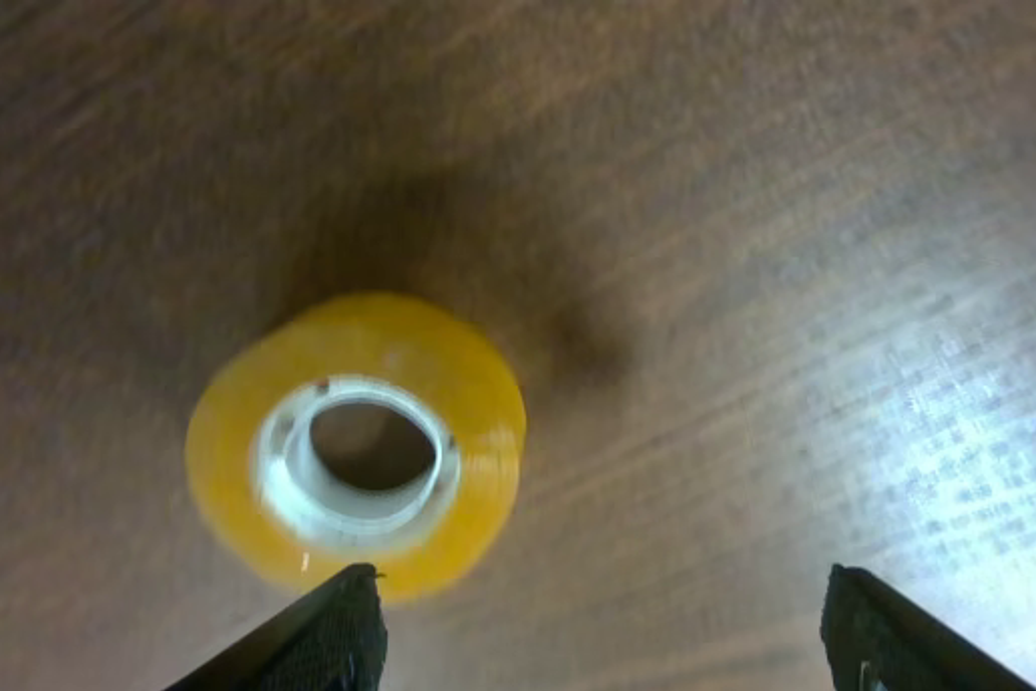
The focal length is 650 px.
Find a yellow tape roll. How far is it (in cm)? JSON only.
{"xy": [376, 350], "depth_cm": 10.5}
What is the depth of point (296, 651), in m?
0.068
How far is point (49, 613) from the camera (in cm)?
14.2
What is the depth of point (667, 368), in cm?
12.9
